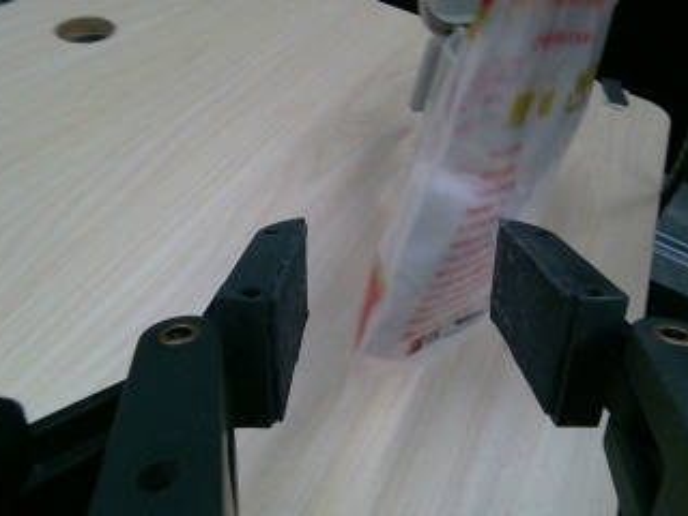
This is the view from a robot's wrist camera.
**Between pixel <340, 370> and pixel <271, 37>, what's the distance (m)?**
About 0.355 metres.

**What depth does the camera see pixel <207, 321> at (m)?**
About 0.076 metres.

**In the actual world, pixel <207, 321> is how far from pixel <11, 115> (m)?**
About 0.371 metres.

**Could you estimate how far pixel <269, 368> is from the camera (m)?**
About 0.080 metres.

